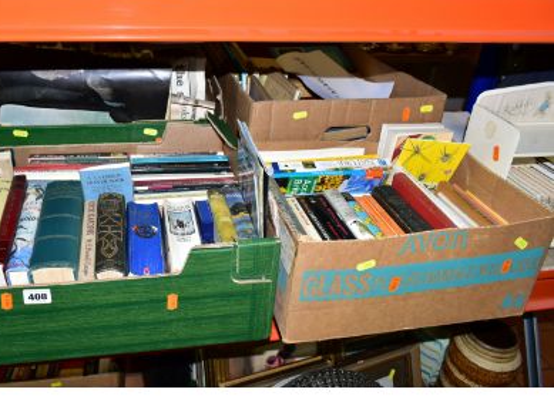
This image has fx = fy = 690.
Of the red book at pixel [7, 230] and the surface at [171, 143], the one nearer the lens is the red book at pixel [7, 230].
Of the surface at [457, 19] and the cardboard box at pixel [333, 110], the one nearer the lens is the surface at [457, 19].
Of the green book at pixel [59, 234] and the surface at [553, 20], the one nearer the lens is the surface at [553, 20].
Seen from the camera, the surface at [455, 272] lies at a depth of 101 centimetres.
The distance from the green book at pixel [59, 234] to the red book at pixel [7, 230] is 8 centimetres.
